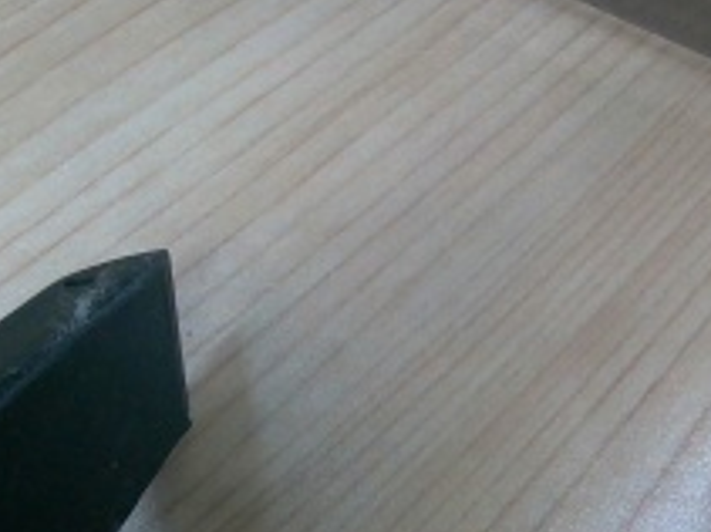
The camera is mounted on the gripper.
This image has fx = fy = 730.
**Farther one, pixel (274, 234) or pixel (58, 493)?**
Pixel (274, 234).

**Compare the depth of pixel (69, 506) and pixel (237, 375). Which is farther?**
Pixel (237, 375).

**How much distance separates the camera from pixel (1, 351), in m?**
0.07m.

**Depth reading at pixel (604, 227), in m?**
0.10m.

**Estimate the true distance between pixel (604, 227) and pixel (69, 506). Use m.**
0.08m.

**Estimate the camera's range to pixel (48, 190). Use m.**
0.12m.

